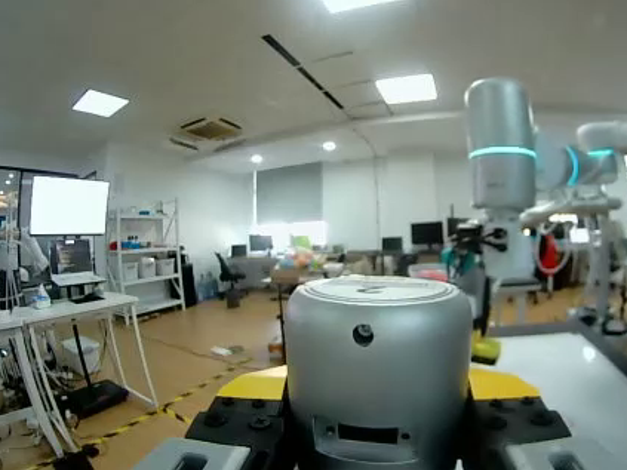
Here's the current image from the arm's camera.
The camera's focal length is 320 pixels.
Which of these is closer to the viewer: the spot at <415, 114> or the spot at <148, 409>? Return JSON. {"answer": "spot at <148, 409>"}
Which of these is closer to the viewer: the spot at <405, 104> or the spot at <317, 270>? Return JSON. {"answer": "spot at <317, 270>"}
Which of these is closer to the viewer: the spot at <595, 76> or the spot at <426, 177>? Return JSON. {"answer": "spot at <595, 76>"}
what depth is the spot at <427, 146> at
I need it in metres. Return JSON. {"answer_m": 4.72}
